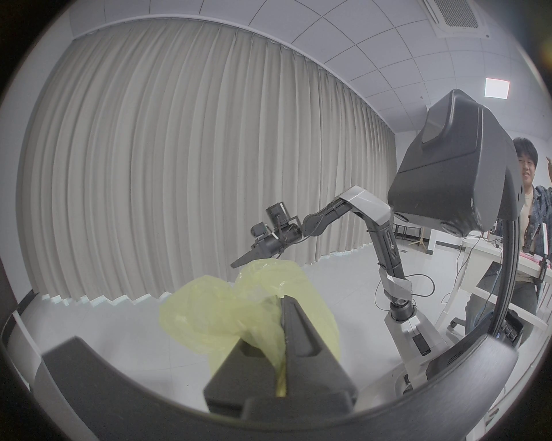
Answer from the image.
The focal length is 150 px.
Tell me how far it is between the surface at x=209, y=238 and the surface at x=200, y=206.
Answer: 0.277 m
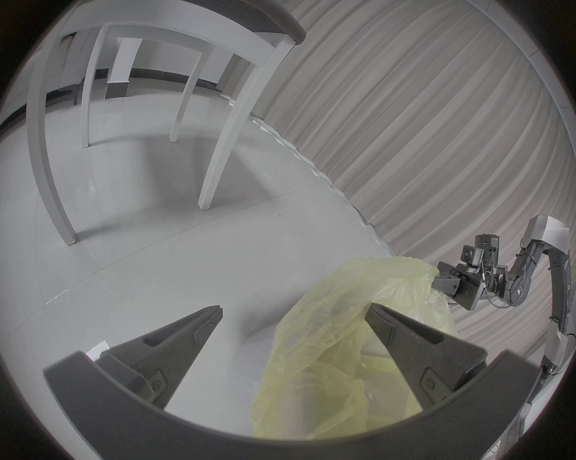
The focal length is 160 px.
Tell me how far it is between the surface at x=241, y=174 and the surface at x=240, y=274.
Answer: 0.419 m
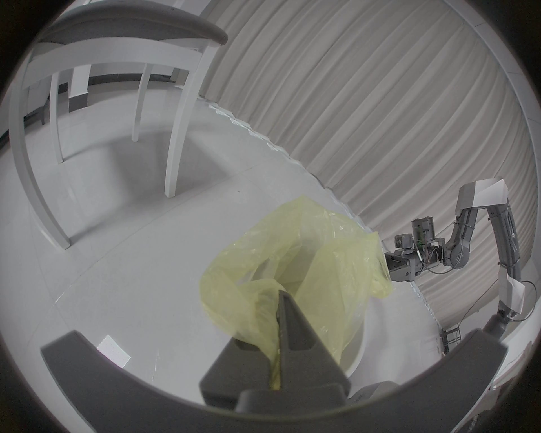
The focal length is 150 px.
Tell me how far it is between the surface at x=166, y=125 and the surface at x=154, y=189.
Answer: 0.525 m
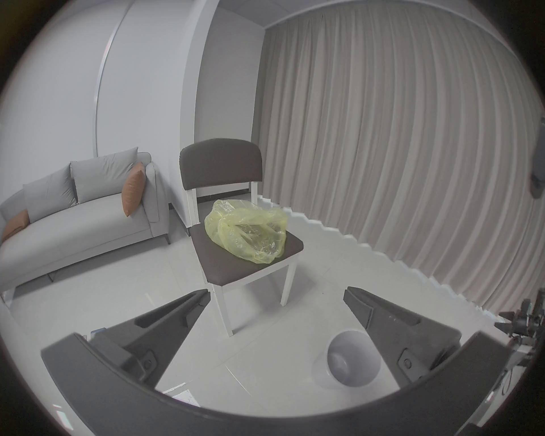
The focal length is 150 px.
Tell me how far it is between the surface at x=354, y=264 and the surface at x=371, y=193.
Answer: 0.679 m
